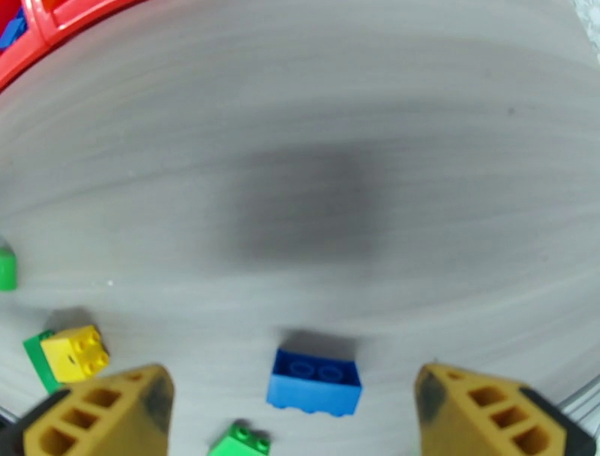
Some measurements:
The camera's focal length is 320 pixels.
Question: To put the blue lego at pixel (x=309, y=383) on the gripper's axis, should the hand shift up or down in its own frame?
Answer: down

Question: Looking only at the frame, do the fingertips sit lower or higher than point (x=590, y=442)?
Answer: Higher

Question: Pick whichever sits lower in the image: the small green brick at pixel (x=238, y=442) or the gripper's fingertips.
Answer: The small green brick at pixel (x=238, y=442)

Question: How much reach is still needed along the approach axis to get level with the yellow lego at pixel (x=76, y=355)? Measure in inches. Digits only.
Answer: 1.5

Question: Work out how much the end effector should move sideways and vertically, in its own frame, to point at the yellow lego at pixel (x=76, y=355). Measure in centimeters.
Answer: 14.4 left; 5.4 down

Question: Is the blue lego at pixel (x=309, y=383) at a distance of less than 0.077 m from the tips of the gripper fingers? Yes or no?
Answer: Yes

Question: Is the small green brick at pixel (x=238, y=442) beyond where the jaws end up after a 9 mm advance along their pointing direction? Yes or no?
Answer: Yes

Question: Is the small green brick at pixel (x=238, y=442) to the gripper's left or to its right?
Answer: left

